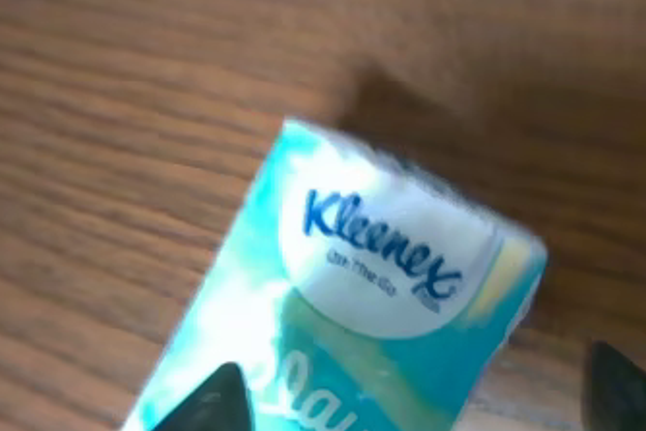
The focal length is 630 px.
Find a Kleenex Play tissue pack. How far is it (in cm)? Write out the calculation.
Pixel: (360, 304)
Edge pixels: (206, 282), (457, 416)
Size in the image = √((457 - 206)² + (416 - 282)²) = 285 px
Real size ≈ 4.9 cm
Depth = focal length · real size / size in the image = 630 · 4.9 / 285 = 10.8 cm
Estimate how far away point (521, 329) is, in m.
0.127
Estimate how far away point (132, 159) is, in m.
0.148
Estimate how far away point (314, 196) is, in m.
0.108
